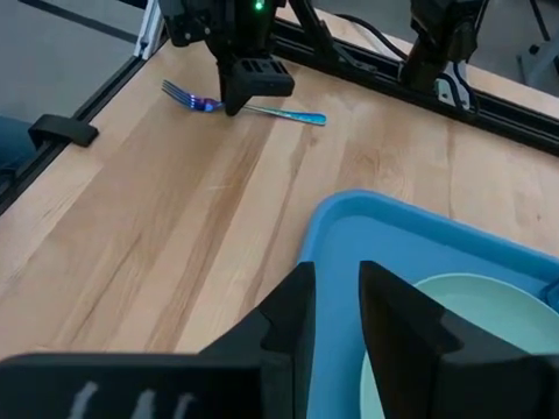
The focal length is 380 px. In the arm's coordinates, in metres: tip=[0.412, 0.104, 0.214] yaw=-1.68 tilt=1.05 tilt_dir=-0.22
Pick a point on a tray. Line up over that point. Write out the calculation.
Tray: pixel (354, 221)
Where the gripper would land: below the image
Error right in the image ≈ 0.088 m
Error up in the image ≈ 0.189 m
Image right, in the arm's axes = (cos(yaw), sin(yaw)) = (cos(-1.68), sin(-1.68)) = (-0.109, -0.994)
Image up, in the arm's axes = (-sin(yaw), cos(yaw)) = (0.994, -0.109)
Move = error right * image right + error up * image up = 0.088 * (-0.109, -0.994) + 0.189 * (0.994, -0.109) = (0.178, -0.108) m
Goal = tip + move = (0.412, 0.104) + (0.178, -0.108) = (0.590, -0.004) m
Length of the move = sqrt(0.178^2 + (-0.108)^2) = 0.208 m
Lined up before moving (within 0.02 m)? 0.208 >= 0.02, so no
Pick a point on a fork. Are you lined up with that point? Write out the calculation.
Fork: pixel (280, 113)
Where the gripper would land: below the image
Error right in the image ≈ 0.002 m
Error up in the image ≈ 0.339 m
Image right, in the arm's axes = (cos(yaw), sin(yaw)) = (cos(-1.68), sin(-1.68)) = (-0.109, -0.994)
Image up, in the arm's axes = (-sin(yaw), cos(yaw)) = (0.994, -0.109)
Move = error right * image right + error up * image up = 0.002 * (-0.109, -0.994) + 0.339 * (0.994, -0.109) = (0.337, -0.039) m
Goal = tip + move = (0.412, 0.104) + (0.337, -0.039) = (0.749, 0.065) m
Length of the move = sqrt(0.337^2 + (-0.039)^2) = 0.339 m
Lined up (within 0.02 m)? 0.339 >= 0.02, so no
